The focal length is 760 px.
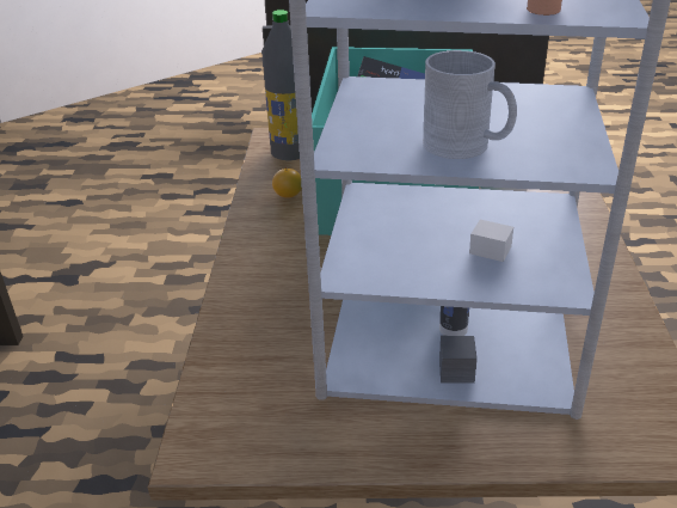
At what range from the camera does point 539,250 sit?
1.048m

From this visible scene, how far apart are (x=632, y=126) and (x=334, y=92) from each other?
0.955 metres

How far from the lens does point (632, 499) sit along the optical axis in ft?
6.335

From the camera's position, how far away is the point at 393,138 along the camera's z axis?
95.0 centimetres

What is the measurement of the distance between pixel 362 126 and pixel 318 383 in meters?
0.360

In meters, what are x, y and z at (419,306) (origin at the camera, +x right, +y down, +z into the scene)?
(0.132, 0.086, 1.237)

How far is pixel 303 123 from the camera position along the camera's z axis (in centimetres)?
84.7

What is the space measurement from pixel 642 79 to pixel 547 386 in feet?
1.587

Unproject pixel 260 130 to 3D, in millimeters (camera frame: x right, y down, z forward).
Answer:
(-183, -291, 1823)

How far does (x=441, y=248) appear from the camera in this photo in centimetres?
106.0

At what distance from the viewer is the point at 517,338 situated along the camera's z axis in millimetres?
1163

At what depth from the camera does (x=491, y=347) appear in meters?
1.149

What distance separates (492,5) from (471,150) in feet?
0.548

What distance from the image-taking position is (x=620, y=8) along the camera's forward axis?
79.0cm

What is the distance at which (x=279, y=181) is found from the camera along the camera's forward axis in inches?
60.04

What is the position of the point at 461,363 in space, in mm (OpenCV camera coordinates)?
(173, 155, 1066)
